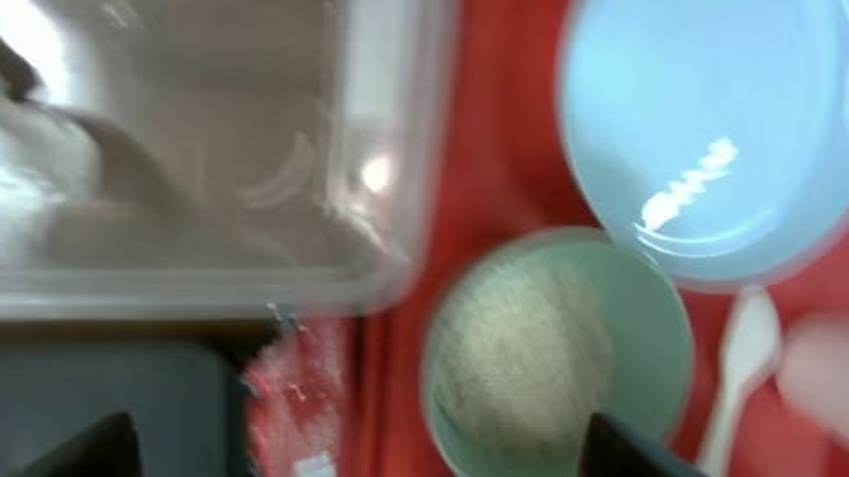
How far sideways must you move the gripper to be aligned with the white spoon at pixel (x=750, y=342)?
(1) 20.5 centimetres to the right (2) 20.5 centimetres to the left
(1)
how far till the fingertips are even with the white spoon at pixel (x=750, y=342)
(1) 17.9 centimetres (2) 73.6 centimetres (3) 36.3 centimetres
(1)
